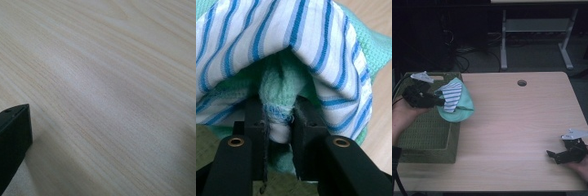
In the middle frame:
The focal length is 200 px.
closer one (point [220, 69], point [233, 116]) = point [220, 69]
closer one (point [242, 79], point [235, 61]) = point [235, 61]
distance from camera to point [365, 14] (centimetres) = 42
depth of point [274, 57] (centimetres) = 9
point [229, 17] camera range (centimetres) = 9
